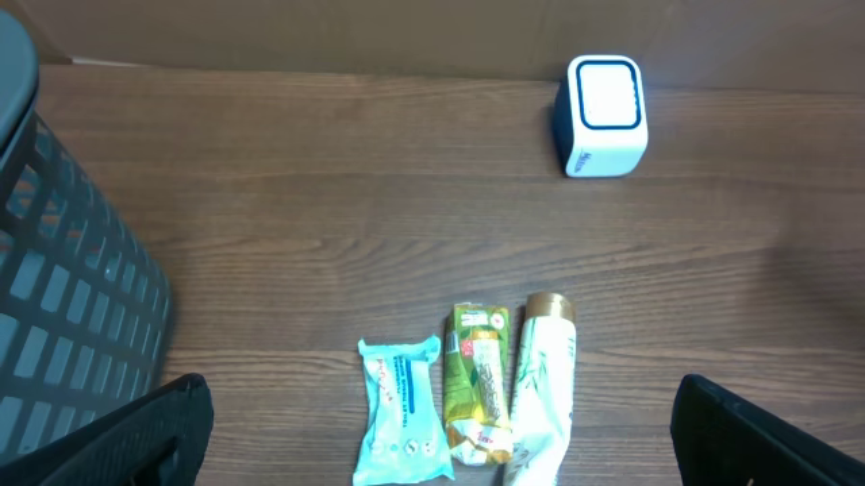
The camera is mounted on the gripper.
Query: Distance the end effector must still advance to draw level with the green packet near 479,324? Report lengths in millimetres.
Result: Around 255mm forward.
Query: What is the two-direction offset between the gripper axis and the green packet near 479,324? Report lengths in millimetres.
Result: You'd move 40mm right and 169mm down.
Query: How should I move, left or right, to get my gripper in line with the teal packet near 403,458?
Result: It's left for the teal packet near 403,458.
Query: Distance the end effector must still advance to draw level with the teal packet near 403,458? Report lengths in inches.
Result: Around 7in forward.
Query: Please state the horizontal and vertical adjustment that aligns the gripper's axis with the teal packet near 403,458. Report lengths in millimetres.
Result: It's 26mm left and 250mm down in the gripper's frame.
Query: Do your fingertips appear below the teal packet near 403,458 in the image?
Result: No.
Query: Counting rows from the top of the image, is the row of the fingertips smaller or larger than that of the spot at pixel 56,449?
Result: The row number is smaller for the fingertips.
